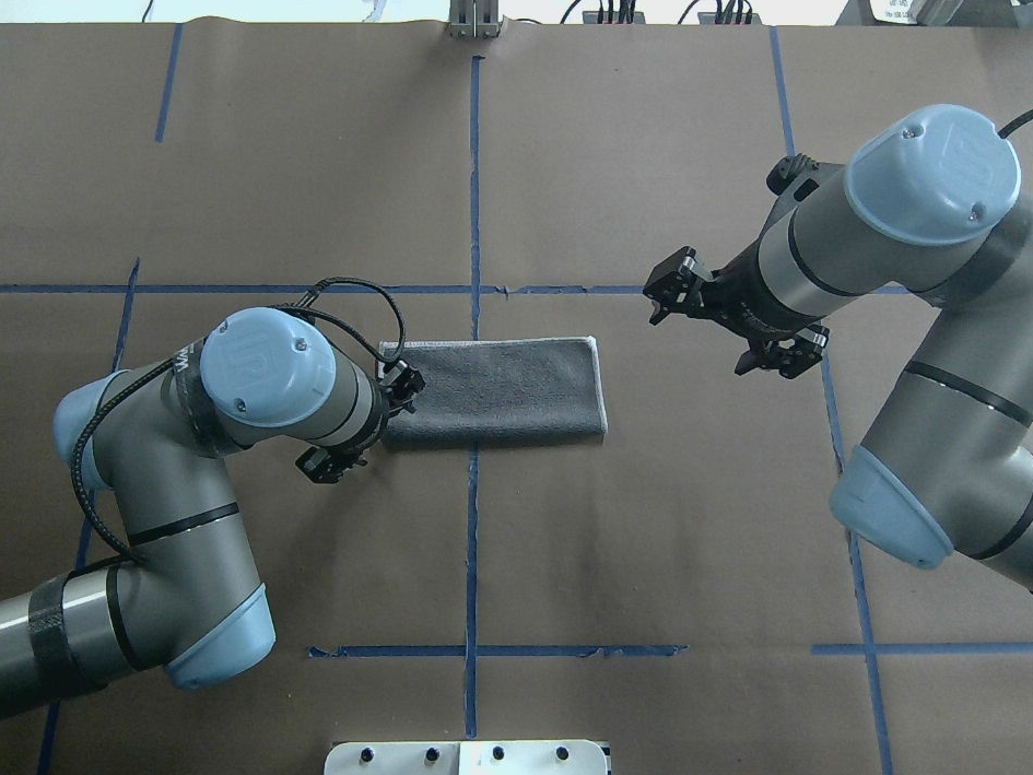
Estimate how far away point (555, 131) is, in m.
0.981
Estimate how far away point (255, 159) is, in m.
0.959
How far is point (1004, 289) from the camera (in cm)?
43.0
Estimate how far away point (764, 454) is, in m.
0.829
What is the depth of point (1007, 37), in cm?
103.4
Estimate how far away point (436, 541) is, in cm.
79.4
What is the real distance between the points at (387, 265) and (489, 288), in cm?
12.4
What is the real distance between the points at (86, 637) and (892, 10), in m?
1.241
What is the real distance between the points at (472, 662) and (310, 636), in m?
0.163
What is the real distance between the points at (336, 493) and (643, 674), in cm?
36.2
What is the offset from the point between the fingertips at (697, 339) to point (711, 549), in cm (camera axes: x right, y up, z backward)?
3.6, -21.3, -8.4
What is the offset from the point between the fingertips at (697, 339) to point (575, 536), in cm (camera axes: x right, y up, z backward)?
-10.4, -20.0, -8.6
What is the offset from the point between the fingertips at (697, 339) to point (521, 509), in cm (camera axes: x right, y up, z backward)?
-16.0, -17.5, -9.6
